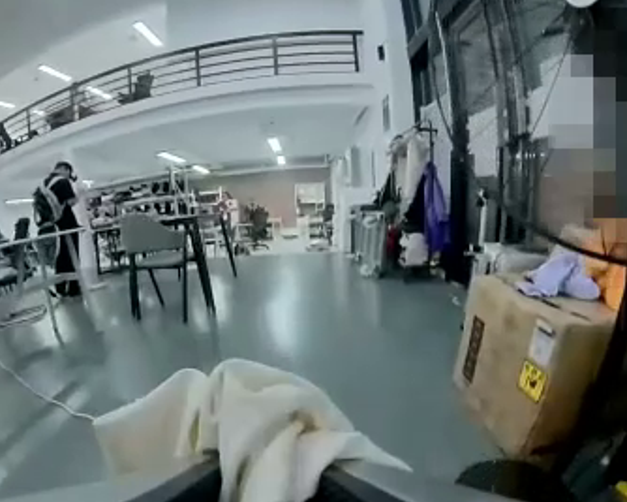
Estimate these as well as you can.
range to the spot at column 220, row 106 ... 4.560 m.
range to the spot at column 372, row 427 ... 0.859 m.
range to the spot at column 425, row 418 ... 0.900 m.
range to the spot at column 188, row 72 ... 4.670 m.
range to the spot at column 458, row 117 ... 2.641 m.
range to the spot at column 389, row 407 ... 0.975 m.
